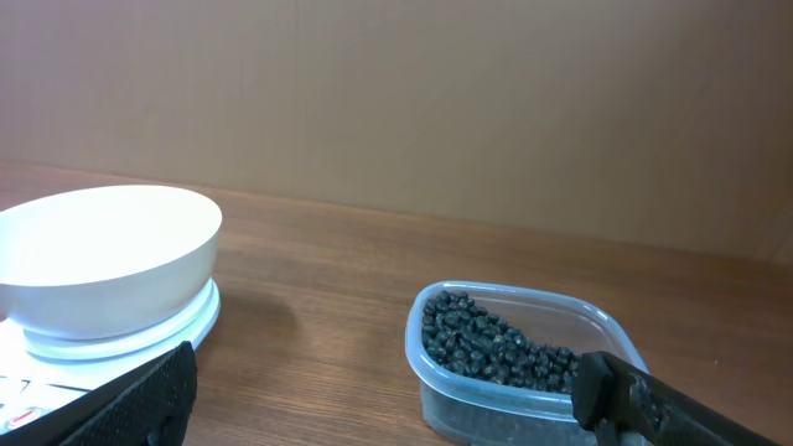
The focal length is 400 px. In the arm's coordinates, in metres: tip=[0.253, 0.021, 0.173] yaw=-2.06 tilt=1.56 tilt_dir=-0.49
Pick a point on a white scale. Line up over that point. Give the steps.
White scale: pixel (45, 359)
Going straight down, the gripper lands: below the image
Offset right in the image ≈ -0.233 m
Offset up in the image ≈ 0.140 m
Image right, in the arm's axes = (cos(yaw), sin(yaw)) = (cos(-2.06), sin(-2.06)) = (-0.470, -0.883)
Image up, in the arm's axes = (-sin(yaw), cos(yaw)) = (0.883, -0.470)
Move = offset right × image right + offset up × image up = -0.233 × (-0.470, -0.883) + 0.140 × (0.883, -0.470) = (0.233, 0.140) m
Target = tip + move = (0.253, 0.021) + (0.233, 0.140) = (0.486, 0.161) m
Length of the move = √(0.233² + 0.140²) = 0.272 m
Lined up to begin with (within 0.02 m)? 0.272 ≥ 0.02, so no
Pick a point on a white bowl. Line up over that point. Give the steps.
White bowl: pixel (108, 248)
Going straight down, the gripper lands: below the image
Offset right in the image ≈ -0.253 m
Offset up in the image ≈ 0.248 m
Image right, in the arm's axes = (cos(yaw), sin(yaw)) = (cos(-2.06), sin(-2.06)) = (-0.470, -0.883)
Image up, in the arm's axes = (-sin(yaw), cos(yaw)) = (0.883, -0.470)
Move = offset right × image right + offset up × image up = -0.253 × (-0.470, -0.883) + 0.248 × (0.883, -0.470) = (0.338, 0.107) m
Target = tip + move = (0.253, 0.021) + (0.338, 0.107) = (0.591, 0.128) m
Length of the move = √(0.338² + 0.107²) = 0.355 m
Lined up to begin with (within 0.02 m)? 0.355 ≥ 0.02, so no
